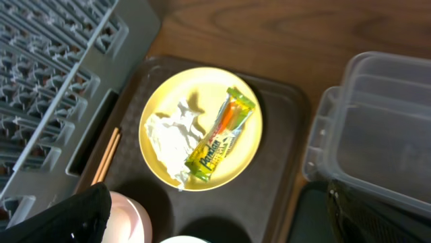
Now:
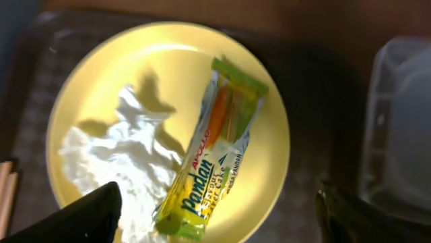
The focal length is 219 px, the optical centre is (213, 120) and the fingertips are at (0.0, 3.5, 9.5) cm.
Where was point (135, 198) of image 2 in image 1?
[177, 151]
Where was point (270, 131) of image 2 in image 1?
[252, 128]
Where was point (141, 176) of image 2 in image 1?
[182, 140]
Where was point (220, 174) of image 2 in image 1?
[222, 147]
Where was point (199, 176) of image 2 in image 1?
[211, 148]
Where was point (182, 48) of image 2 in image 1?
[213, 81]
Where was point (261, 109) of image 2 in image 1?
[250, 116]
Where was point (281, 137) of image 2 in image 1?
[257, 131]
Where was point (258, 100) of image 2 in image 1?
[249, 111]
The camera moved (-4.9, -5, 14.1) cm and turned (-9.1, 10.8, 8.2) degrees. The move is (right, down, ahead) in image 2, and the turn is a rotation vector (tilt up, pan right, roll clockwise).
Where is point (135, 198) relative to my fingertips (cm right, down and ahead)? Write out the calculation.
In image 1: (177, 151)
Lens distortion: small
With the camera's turn undone = (177, 151) rotated by (9.1, -10.8, -8.2) degrees = (136, 125)
Parallax in y = 125 - 198 = -73 px
Pixels from centre = 125 - 120 = 5 px
Depth = (focal length · move down - pixels from centre · move ahead) / parallax = (219 · (-5) - 5 · 14.1) / (-73) = (-1095 - 70.5) / (-73) = -1165.5 / (-73) = 16.0 cm
Right of the camera = (x - centre x) · depth / focal length = (135 - 213) · 16.0 / 219 = -5.7 cm
Down from the camera = (y - centre y) · depth / focal length = (198 - 120) · 16.0 / 219 = 5.7 cm
From the fingertips = (right, down, depth) - fingertips = (-5.7, 5.7, 16.0) - (0.0, 3.5, 9.5) = (-5.7, 2.2, 6.5) cm
Between the fingers? no
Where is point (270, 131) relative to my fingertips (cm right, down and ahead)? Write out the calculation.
In image 1: (252, 128)
Lens distortion: small
With the camera's turn undone = (252, 128) rotated by (9.1, -10.8, -8.2) degrees = (209, 91)
Parallax in x = 209 - 270 = -61 px
Pixels from centre = 209 - 213 = -4 px
Depth = (focal length · move right - pixels from centre · move ahead) / parallax = (219 · (-4.9) - (-4) · 14.1) / (-61) = (-1073.1 - (-56.4)) / (-61) = -1016.7 / (-61) = 16.7 cm
Right of the camera = (x - centre x) · depth / focal length = (270 - 213) · 16.7 / 219 = 4.3 cm
Down from the camera = (y - centre y) · depth / focal length = (131 - 120) · 16.7 / 219 = 0.8 cm
From the fingertips = (right, down, depth) - fingertips = (4.3, 0.8, 16.7) - (0.0, 3.5, 9.5) = (4.3, -2.7, 7.2) cm
Between the fingers? no
